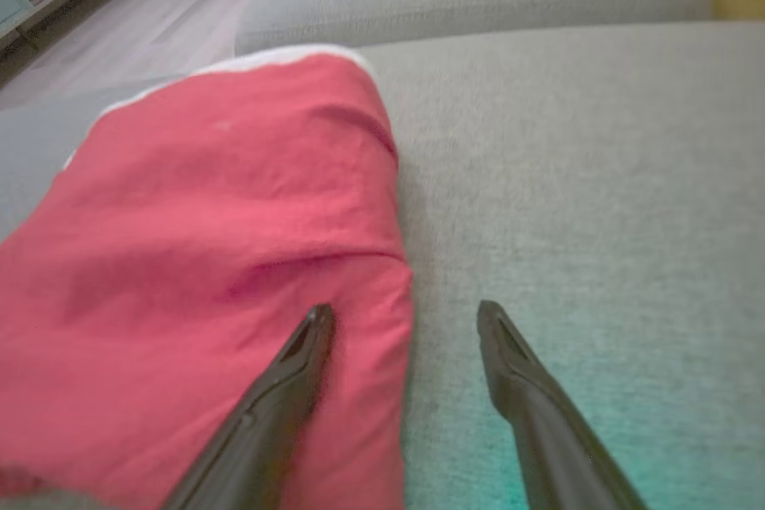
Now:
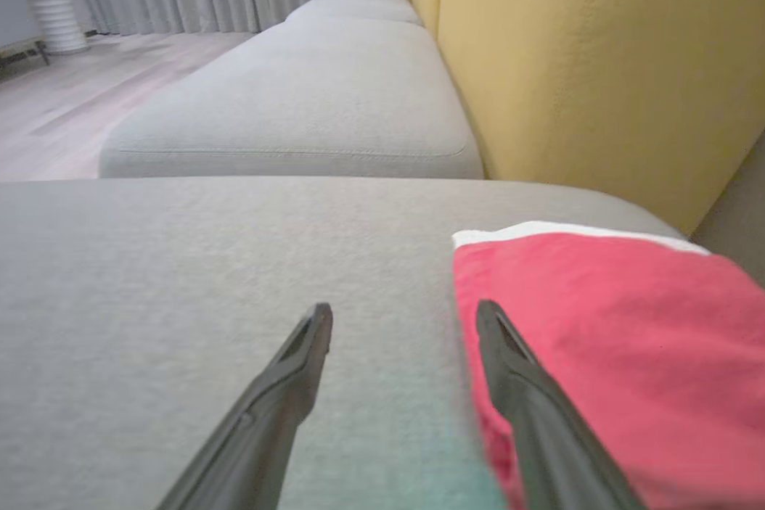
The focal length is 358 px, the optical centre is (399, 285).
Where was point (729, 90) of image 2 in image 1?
out of view
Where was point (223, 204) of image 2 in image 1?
[419, 73]
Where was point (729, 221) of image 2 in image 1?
out of view
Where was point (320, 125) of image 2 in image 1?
out of view
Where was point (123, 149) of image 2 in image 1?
[260, 30]
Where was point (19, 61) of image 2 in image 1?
out of view
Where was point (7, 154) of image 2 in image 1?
[138, 66]
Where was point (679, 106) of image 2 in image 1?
out of view
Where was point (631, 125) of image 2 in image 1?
out of view
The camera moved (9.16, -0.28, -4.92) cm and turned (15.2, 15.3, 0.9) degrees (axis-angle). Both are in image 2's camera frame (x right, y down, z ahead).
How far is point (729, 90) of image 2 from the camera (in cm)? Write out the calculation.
Match in image 1: out of view, so can't triangulate
Estimated depth ≈ 38.7 cm
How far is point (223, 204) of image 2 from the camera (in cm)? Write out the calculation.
Match in image 1: (419, 73)
Lens distortion: small
Without the rotation = (419, 73) rotated by (-15.2, -15.3, -0.9) degrees = (322, 184)
Shift in x = 322 − 223 = 99 px
Pixels from centre = 322 − 399 = -77 px
Depth = (focal length × move right − pixels from centre × move ahead) ÷ shift = (358 × 9.16 − (-77) × (-4.92)) ÷ 99 = (3279.28 − 378.84) ÷ 99 = 2900.44 ÷ 99 = 29.3 cm
